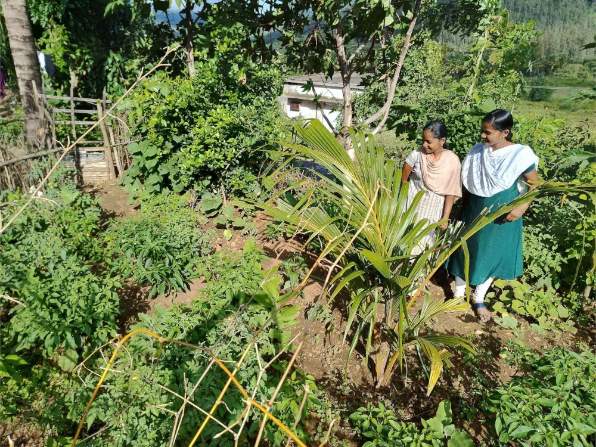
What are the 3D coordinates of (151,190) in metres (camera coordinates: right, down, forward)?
(-1.88, -0.42, 4.64)

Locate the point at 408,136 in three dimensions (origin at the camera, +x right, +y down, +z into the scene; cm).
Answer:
(118, -94, 388)

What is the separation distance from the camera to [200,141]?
165 inches

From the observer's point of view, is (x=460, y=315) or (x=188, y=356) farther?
(x=460, y=315)

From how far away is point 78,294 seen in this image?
2.55 metres

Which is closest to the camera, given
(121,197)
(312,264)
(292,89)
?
(312,264)

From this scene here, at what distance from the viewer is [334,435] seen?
212 centimetres

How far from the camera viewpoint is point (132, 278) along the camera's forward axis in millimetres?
3551

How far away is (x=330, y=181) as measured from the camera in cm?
214

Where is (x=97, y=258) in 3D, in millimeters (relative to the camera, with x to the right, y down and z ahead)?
(-1894, 335, 3420)

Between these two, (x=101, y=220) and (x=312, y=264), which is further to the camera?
(x=101, y=220)

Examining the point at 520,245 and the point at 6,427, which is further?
the point at 520,245

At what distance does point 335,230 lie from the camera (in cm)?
227

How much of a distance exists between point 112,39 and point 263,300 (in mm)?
9170

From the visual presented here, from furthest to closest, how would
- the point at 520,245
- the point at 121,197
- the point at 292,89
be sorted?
the point at 292,89 > the point at 121,197 > the point at 520,245

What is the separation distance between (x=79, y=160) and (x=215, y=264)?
4.05 metres

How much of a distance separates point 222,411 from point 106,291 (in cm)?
130

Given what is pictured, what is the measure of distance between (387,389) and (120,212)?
13.3 ft

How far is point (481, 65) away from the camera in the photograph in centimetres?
536

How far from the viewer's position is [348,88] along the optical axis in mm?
3633

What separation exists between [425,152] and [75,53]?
7960 millimetres

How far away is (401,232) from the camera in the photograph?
81.8 inches

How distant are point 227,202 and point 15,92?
11113 mm
